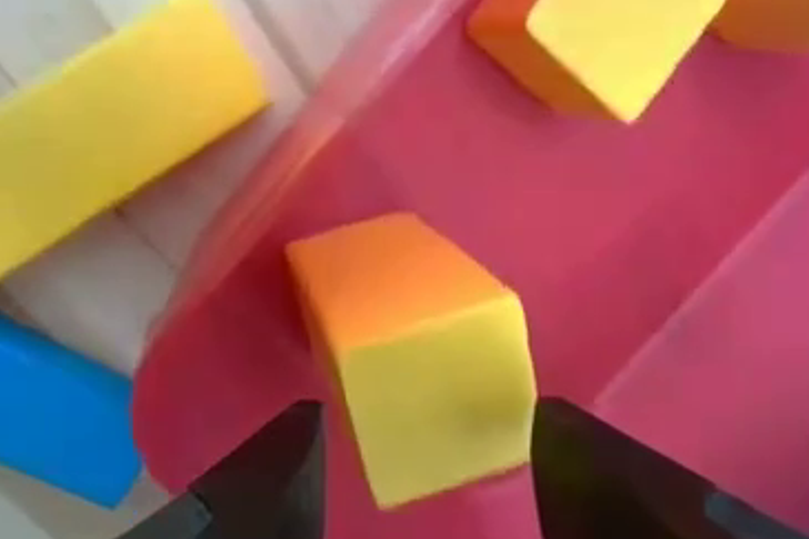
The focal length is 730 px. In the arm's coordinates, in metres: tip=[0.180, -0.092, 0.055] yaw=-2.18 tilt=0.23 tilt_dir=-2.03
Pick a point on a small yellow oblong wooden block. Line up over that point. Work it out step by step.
Small yellow oblong wooden block: at (417, 320)
Spot straight below the gripper: (419, 425)
Gap right in the image: about 0.000 m
Gap up in the image: about 0.017 m
Image right, in the arm's axes = (cos(yaw), sin(yaw)) = (cos(-2.18), sin(-2.18)) = (-0.572, -0.820)
Image up, in the arm's axes = (-sin(yaw), cos(yaw)) = (0.820, -0.572)
Move = gap right * image right + gap up * image up = 0.000 * (-0.572, -0.820) + 0.017 * (0.820, -0.572) = (0.014, -0.010) m
Target = tip + move = (0.180, -0.092) + (0.014, -0.010) = (0.194, -0.102) m
Length of the move = sqrt(0.014^2 + (-0.010)^2) = 0.017 m
Lined up already (within 0.02 m)? 0.017 < 0.02, so yes
